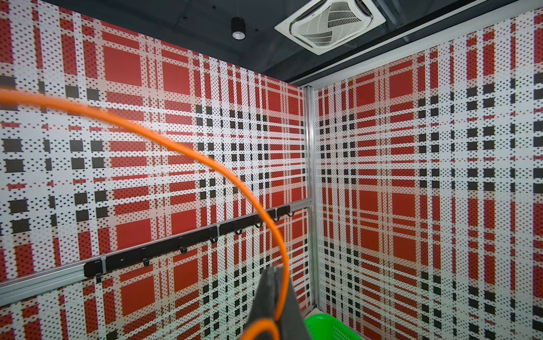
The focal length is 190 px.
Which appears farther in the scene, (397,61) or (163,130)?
(397,61)

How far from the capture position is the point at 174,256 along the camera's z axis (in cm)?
54.0

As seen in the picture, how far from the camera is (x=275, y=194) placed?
0.781 meters

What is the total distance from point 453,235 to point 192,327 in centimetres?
81.7

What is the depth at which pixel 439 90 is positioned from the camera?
0.568m

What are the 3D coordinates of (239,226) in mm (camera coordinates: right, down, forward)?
(-102, 171, 633)

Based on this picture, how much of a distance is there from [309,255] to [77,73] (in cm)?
97.3

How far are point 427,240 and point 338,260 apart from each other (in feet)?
1.161

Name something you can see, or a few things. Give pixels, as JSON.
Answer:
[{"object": "cable", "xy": [203, 161]}]

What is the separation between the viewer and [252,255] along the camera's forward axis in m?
0.726

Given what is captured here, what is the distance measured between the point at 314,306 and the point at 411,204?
0.643 m

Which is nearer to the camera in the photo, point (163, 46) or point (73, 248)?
point (73, 248)

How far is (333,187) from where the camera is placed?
2.787 feet

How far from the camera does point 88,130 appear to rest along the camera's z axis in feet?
1.351

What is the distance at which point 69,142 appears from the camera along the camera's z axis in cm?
39.4

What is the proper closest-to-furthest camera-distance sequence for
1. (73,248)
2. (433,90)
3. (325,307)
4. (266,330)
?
(266,330), (73,248), (433,90), (325,307)

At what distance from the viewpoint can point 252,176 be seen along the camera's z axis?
2.318 ft

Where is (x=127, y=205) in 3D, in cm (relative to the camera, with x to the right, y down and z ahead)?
(-34.0, 7.9, 46.2)
